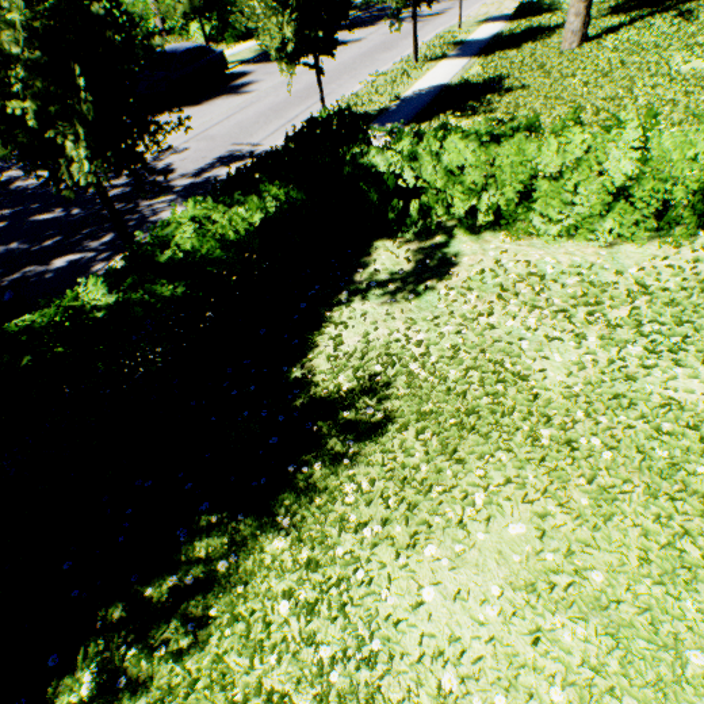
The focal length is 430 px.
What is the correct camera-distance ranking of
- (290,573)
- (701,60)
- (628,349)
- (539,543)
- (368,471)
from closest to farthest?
(539,543)
(290,573)
(368,471)
(628,349)
(701,60)

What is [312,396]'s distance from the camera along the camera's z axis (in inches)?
209

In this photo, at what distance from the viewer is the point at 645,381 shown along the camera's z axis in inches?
173

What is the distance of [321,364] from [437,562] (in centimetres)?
287

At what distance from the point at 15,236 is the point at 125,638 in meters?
10.4

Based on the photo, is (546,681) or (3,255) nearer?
(546,681)

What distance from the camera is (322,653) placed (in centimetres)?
325

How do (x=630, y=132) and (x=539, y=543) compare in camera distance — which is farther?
(x=630, y=132)

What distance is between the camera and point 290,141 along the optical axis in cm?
799

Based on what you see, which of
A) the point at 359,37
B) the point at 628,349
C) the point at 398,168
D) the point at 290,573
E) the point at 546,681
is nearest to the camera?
the point at 546,681

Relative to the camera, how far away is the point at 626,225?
5943 mm

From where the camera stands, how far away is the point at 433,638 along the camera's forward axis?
3.19m

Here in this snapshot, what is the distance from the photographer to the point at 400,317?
6064 millimetres

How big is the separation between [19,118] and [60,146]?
51cm

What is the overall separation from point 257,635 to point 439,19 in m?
31.5

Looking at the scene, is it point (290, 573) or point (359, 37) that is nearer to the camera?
point (290, 573)

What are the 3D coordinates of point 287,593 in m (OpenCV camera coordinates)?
(-0.53, 2.00, 3.66)

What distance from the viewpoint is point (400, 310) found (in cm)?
618

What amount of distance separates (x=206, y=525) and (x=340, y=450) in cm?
149

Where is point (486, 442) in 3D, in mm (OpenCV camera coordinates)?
(1324, 877, 4231)

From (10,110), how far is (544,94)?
1255cm

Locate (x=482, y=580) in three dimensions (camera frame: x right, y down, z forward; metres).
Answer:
(1.02, 1.77, 3.40)

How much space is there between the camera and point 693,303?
4955 mm
